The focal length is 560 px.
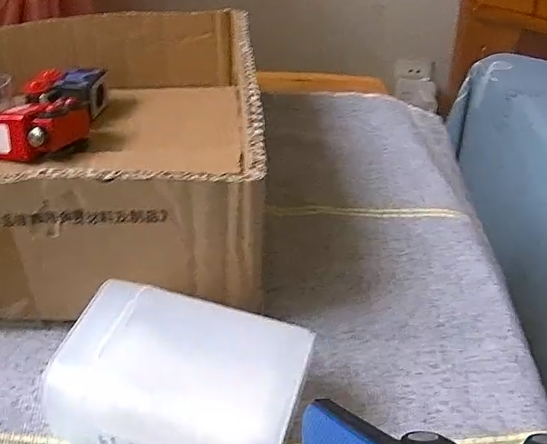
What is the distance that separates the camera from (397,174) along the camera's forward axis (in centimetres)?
37.1

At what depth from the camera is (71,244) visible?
0.21 metres

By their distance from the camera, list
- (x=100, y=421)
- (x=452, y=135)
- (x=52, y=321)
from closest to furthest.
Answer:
(x=100, y=421), (x=52, y=321), (x=452, y=135)

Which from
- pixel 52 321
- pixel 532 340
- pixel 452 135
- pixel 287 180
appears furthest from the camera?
pixel 452 135

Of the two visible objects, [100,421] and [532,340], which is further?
[532,340]

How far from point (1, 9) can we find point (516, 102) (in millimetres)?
779

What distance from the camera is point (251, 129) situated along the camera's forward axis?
24.0cm

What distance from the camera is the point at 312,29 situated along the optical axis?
1.11 m

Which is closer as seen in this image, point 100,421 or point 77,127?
point 100,421

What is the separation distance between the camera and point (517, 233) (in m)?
0.76

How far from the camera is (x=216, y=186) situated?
203mm

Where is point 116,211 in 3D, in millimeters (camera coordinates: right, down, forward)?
(-58, -4, 205)

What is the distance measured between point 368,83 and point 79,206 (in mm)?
351

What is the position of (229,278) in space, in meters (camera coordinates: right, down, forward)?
(-0.018, 0.023, 0.229)

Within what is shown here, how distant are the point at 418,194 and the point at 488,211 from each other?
57.3 centimetres

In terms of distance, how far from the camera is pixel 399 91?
3.868ft

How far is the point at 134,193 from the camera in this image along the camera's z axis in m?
0.20

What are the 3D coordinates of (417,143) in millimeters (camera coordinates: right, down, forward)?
(109, -58, 410)

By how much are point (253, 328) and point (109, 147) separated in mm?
192

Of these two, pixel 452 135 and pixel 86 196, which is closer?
pixel 86 196

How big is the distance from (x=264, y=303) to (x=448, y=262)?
0.361 feet

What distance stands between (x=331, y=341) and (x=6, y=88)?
9.94 inches

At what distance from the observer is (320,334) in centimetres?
25.5
